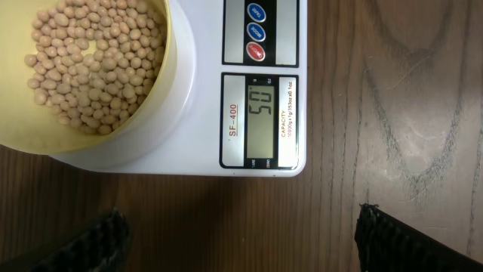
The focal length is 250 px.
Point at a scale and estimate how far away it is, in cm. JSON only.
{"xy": [225, 129], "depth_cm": 17.4}
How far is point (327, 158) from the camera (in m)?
0.19
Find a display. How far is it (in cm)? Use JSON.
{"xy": [260, 93], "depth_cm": 17.6}
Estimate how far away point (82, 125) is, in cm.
14.9
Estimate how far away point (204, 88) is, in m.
0.17
